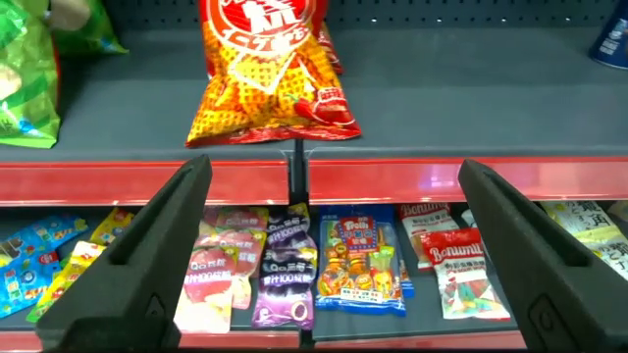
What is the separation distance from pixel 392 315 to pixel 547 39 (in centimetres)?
42.0

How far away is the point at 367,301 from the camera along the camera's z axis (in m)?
0.481

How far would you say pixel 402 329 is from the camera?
0.477 metres

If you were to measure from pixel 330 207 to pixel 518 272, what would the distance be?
20.01 inches

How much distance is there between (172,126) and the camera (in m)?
0.259

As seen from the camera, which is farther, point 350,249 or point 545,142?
point 350,249

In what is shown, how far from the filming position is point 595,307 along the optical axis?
6.6 cm

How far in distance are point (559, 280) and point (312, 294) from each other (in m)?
0.463

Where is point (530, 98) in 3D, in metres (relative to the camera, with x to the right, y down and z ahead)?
(0.197, -0.077, 0.293)

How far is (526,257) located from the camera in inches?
3.37

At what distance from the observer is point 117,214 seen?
61.2 cm

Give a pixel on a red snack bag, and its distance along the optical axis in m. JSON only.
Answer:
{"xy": [267, 74], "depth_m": 0.216}

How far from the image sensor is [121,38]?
1.261 ft

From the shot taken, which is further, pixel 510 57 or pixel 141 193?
pixel 510 57

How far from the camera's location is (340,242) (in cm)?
54.3

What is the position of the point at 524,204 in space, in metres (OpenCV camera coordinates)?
(0.063, 0.006, 0.096)

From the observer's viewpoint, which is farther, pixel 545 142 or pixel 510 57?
pixel 510 57

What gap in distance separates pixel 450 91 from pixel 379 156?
0.124m
